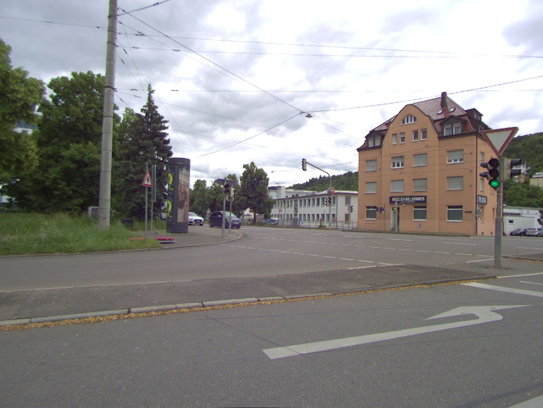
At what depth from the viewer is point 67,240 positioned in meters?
12.7

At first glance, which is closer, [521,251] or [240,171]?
[521,251]

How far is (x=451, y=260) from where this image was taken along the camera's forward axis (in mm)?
10549

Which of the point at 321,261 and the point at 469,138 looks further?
the point at 469,138

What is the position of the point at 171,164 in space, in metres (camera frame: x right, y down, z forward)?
(-6.60, -2.47, 21.70)

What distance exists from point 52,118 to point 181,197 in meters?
18.5

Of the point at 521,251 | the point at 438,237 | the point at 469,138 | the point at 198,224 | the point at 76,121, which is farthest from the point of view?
the point at 469,138

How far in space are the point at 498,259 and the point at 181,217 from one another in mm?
17101

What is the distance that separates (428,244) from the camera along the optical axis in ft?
48.7

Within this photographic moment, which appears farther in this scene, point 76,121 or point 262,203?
point 262,203

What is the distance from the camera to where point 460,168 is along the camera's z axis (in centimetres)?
4210

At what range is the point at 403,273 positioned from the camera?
7698 millimetres

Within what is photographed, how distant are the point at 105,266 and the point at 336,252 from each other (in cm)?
758

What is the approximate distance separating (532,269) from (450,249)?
12.9 feet

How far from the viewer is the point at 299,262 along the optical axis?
9.66 meters

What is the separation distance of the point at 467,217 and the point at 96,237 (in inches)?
1629

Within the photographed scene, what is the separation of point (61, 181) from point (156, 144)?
9.79m

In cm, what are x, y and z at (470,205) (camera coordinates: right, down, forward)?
(2371, 13, 4119)

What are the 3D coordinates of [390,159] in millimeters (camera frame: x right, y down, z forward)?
(16743, -6041, 48311)

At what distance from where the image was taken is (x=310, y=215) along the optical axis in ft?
245

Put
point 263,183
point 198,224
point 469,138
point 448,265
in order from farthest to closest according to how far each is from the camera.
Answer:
point 263,183 → point 469,138 → point 198,224 → point 448,265

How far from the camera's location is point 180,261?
9599 mm

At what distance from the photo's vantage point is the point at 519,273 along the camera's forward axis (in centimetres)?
865
